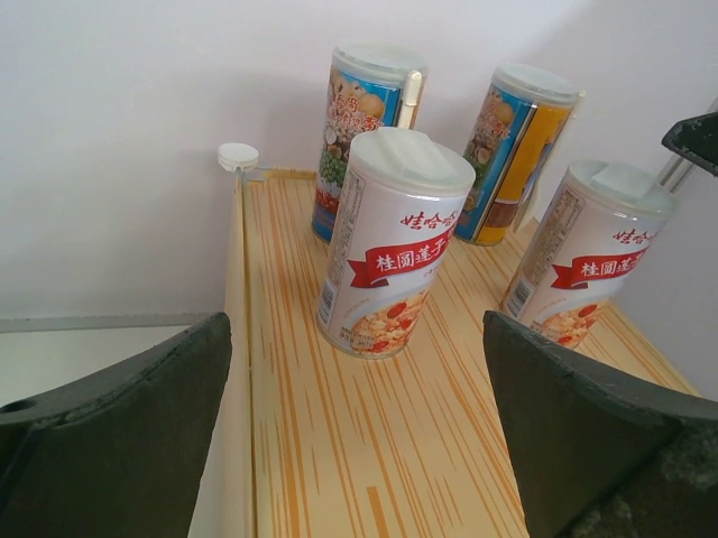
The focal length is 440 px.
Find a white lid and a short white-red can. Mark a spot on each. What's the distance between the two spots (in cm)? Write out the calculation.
White lid: pixel (399, 157), depth ≈ 21.3 cm
Short white-red can: pixel (407, 185), depth ≈ 20.2 cm
Gap across the image ≈ 1.6 cm
Depth gap = 21.3 - 20.2 = 1.1 cm
Straight-line distance = sqrt(gap across the image^2 + depth gap^2) = sqrt(1.6^2 + 1.1^2) = 1.9 cm
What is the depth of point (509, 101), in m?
0.329
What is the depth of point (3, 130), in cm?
43.0
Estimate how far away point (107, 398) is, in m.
0.080
